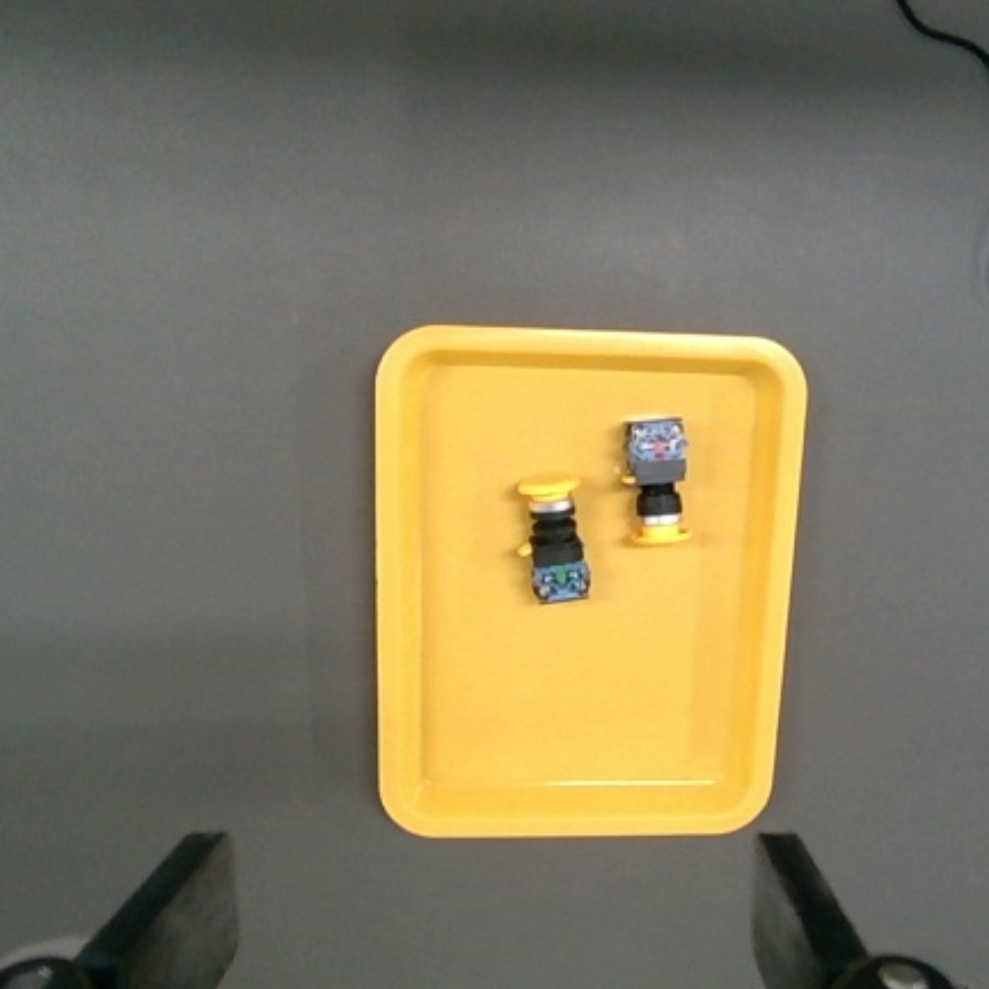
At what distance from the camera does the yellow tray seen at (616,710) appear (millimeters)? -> About 617 millimeters from the camera.
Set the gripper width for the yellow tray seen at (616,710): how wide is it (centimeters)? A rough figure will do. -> That'd be about 26 centimeters.
